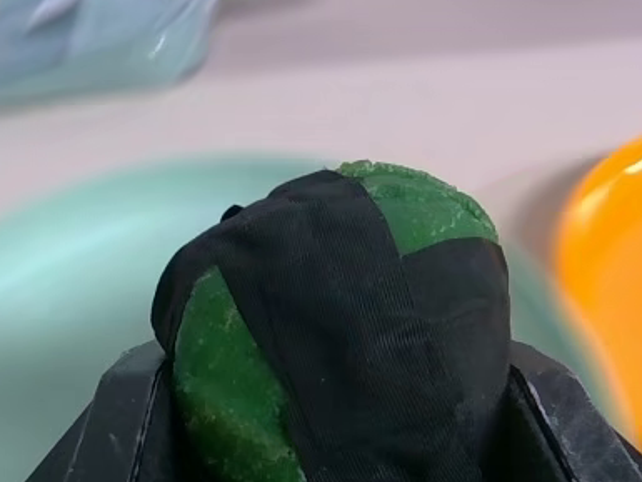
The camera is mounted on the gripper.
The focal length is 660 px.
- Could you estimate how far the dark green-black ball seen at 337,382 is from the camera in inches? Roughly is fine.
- 3 in.
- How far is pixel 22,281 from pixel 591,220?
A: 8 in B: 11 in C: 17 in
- A
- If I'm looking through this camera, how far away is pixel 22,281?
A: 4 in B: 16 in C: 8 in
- C
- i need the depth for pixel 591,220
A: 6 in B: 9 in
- B
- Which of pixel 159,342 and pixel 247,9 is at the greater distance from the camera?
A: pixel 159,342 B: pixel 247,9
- B
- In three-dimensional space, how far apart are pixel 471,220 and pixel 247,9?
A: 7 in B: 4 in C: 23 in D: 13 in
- D
